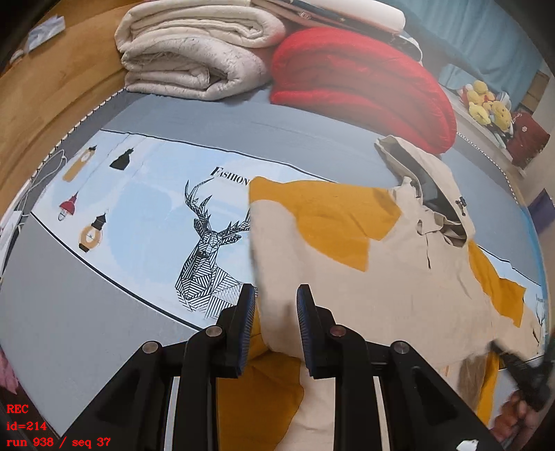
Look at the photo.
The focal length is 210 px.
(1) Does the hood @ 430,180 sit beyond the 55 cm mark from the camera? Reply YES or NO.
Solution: NO.
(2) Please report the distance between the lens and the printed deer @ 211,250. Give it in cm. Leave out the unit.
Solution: 29.7
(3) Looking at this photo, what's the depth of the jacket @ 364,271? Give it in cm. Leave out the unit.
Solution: 27.9
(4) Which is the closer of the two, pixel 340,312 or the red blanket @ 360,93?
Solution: pixel 340,312
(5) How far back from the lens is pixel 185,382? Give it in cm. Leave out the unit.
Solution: 5.1
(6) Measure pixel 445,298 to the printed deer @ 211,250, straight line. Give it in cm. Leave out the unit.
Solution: 40.6
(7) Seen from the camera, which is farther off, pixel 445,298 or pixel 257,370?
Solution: pixel 445,298
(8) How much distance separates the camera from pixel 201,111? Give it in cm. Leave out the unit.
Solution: 47.1
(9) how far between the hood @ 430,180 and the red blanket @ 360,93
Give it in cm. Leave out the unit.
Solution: 28.1
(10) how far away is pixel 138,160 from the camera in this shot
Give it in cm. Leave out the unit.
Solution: 36.9
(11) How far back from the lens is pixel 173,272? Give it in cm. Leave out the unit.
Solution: 27.3
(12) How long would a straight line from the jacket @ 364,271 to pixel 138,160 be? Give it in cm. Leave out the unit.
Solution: 47.7
